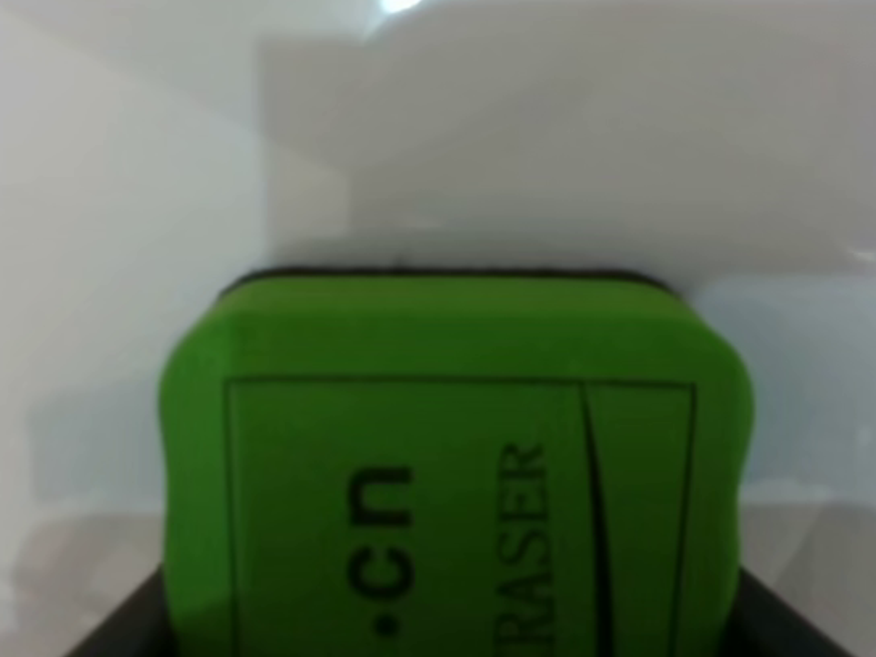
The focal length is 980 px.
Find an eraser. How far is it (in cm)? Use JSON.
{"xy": [456, 503], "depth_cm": 9.5}
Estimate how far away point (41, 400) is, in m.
0.120
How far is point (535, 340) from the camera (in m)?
0.092
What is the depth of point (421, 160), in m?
0.109
